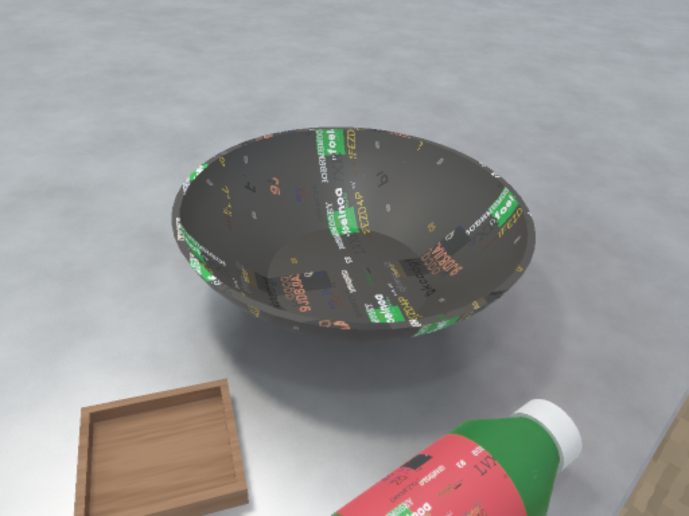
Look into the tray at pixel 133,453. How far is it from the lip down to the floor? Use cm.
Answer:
0.8 cm
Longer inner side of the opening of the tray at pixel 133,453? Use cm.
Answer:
6.0 cm
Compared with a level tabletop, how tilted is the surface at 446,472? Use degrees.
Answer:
13 deg
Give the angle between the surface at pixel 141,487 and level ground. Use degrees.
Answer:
0 deg
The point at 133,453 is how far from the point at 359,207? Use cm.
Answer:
22.5 cm
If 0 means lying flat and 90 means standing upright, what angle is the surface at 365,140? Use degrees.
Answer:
64 deg
